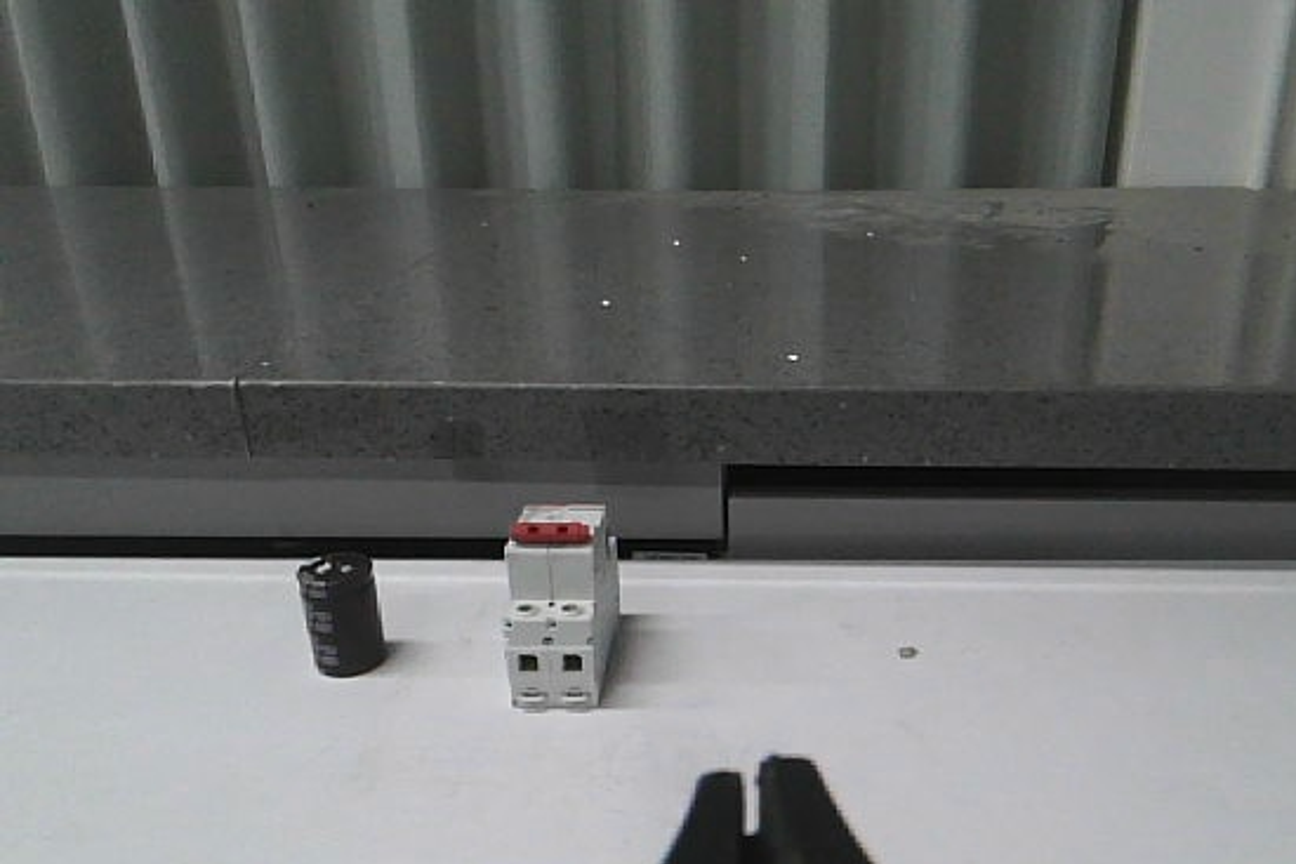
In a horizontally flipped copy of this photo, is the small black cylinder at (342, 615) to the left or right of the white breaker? right
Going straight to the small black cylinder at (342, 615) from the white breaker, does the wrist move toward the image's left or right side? left
